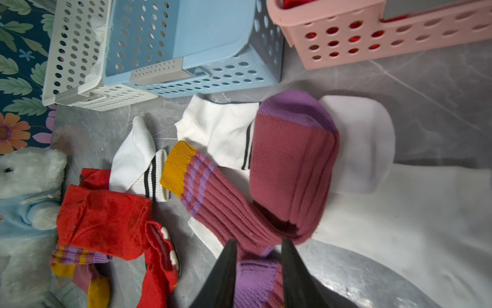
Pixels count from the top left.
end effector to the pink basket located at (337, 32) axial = 8.4 centimeters
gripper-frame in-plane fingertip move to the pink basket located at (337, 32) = right 5.9 centimeters, up 10.3 centimeters
